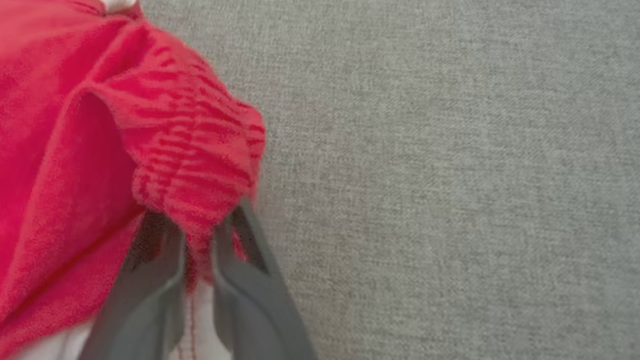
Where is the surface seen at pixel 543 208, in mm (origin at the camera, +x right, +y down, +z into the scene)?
(54, 7, 143)

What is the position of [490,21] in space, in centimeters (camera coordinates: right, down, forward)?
(5.1, -4.9, 16.8)

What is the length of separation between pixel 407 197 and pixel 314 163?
2.5 cm

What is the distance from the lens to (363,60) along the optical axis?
156mm

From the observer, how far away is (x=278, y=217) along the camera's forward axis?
0.435ft

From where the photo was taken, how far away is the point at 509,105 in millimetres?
155

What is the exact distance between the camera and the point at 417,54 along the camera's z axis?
15.9 centimetres

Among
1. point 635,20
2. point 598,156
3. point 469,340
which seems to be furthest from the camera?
point 635,20

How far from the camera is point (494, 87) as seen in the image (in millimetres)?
157

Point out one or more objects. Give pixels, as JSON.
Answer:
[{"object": "red waistband", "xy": [190, 151]}]

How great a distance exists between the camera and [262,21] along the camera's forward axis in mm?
160

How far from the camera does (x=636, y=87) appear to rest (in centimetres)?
16.3

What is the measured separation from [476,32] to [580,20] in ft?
0.108

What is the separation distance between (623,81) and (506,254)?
68 millimetres

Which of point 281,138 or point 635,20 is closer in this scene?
point 281,138

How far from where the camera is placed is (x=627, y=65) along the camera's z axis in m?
0.166

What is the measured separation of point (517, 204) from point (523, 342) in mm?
33

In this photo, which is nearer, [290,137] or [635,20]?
[290,137]
